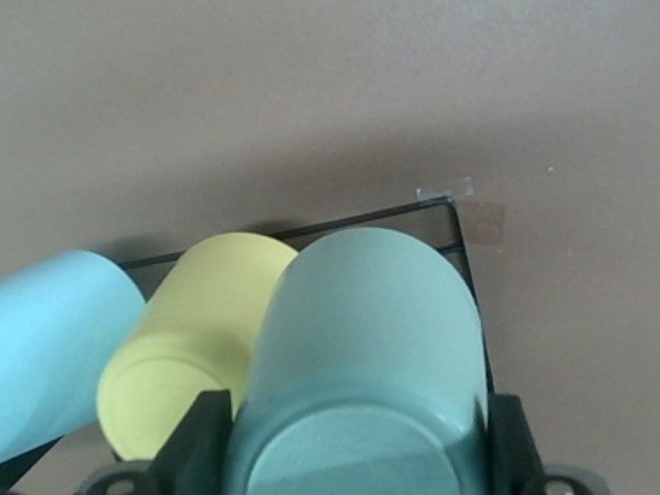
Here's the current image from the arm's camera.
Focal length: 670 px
need distance the yellow cup located at <188, 345> to the spot located at <361, 388>
A rough figure will do.
approximately 9 cm
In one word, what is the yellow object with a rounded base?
Cup
What's the camera's distance to the spot located at <361, 388>? A rough figure will do.
approximately 14 cm
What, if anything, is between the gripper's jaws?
A teal cup is between the gripper's jaws.
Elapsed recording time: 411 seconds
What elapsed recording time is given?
The elapsed recording time is 411 seconds.
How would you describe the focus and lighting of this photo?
Slightly soft focus, dim lighting
